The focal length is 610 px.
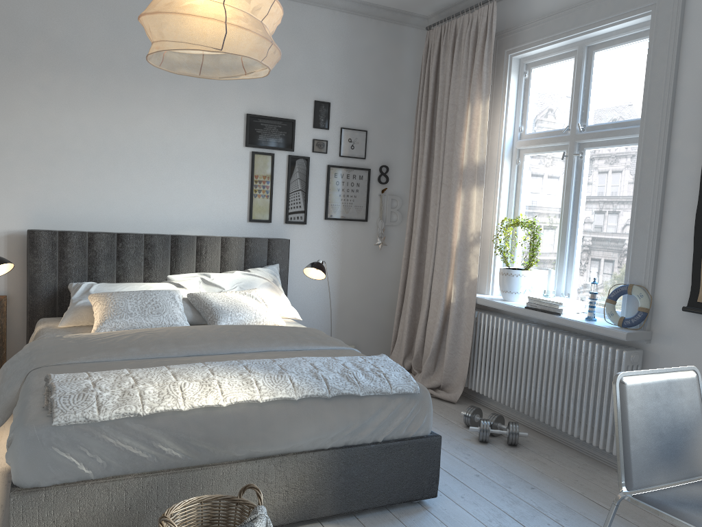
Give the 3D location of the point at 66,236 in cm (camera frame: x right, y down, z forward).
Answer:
(-176, -24, 375)

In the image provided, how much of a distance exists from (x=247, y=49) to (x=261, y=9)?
0.35ft

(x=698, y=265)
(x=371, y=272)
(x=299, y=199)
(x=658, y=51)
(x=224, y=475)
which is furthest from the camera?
(x=371, y=272)

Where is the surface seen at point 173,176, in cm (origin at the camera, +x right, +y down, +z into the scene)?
(-121, -67, 414)

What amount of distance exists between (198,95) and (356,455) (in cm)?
279

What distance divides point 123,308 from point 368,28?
2816 millimetres

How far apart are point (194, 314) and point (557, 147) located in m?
2.45

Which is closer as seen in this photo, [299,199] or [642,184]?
[642,184]

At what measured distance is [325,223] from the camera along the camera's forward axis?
15.3ft

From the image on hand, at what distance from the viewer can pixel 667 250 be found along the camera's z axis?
3.00 metres

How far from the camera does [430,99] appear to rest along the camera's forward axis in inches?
174

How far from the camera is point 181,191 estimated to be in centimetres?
418

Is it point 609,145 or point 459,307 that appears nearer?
point 609,145

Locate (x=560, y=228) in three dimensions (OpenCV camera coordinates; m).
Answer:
(1.30, -0.29, 3.76)

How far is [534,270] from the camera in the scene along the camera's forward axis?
399cm

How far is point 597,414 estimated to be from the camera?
3191 mm

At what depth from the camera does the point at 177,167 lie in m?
4.15

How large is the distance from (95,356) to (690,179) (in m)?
2.87

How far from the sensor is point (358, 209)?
4777mm

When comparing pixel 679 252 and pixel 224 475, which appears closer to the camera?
pixel 224 475

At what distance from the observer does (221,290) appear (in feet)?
13.2

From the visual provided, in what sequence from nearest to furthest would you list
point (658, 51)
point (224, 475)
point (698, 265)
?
point (224, 475)
point (698, 265)
point (658, 51)

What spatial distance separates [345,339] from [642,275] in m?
2.40
